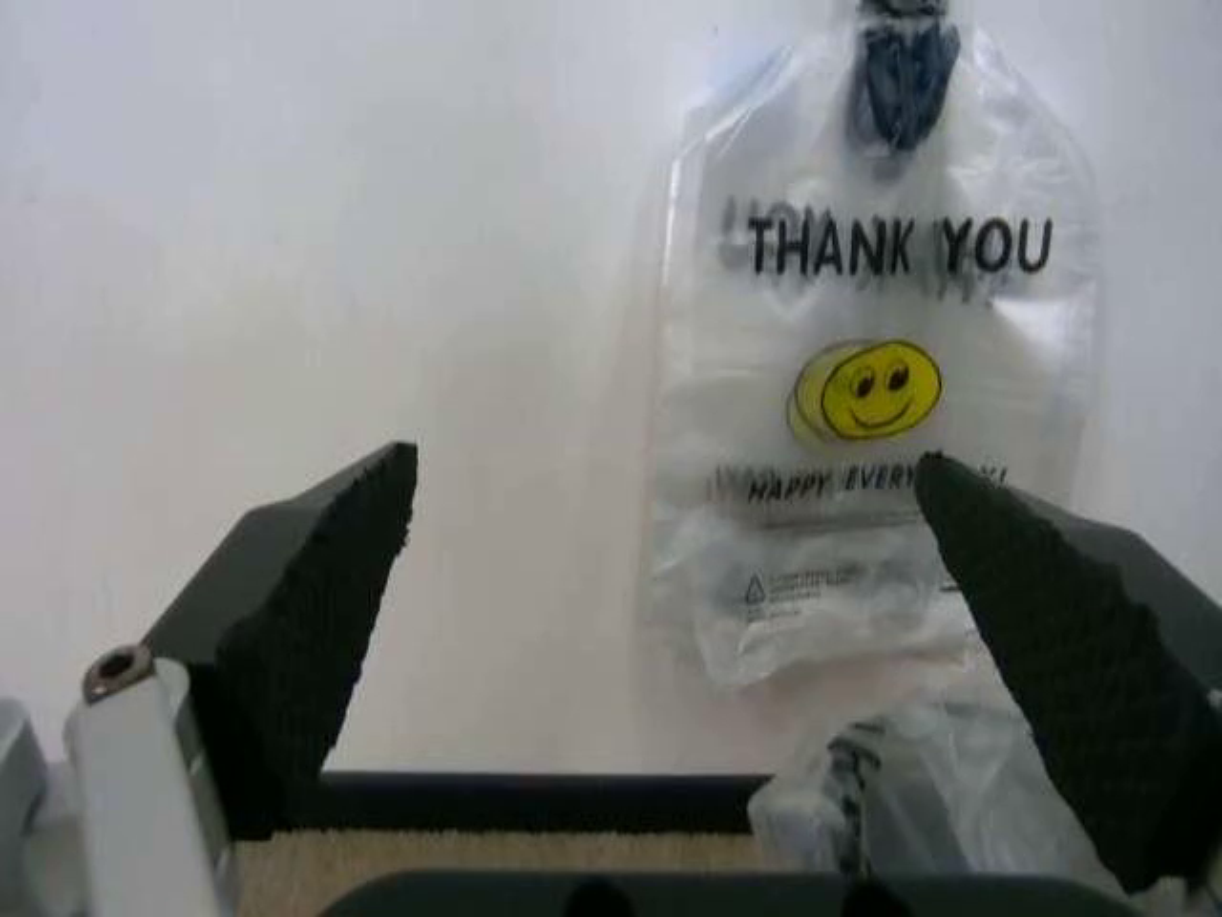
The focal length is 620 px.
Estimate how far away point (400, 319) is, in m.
0.489
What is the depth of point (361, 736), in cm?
58.4
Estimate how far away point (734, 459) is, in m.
0.470
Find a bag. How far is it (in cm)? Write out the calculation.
Pixel: (881, 268)
Opposite edges: (661, 333), (1088, 355)
Size in the image = √((1088 − 661)² + (355 − 333)²) = 428 px
Real size ≈ 33.1 cm
Depth = focal length × real size ÷ size in the image = 620 × 33.1 ÷ 428 = 47.9 cm
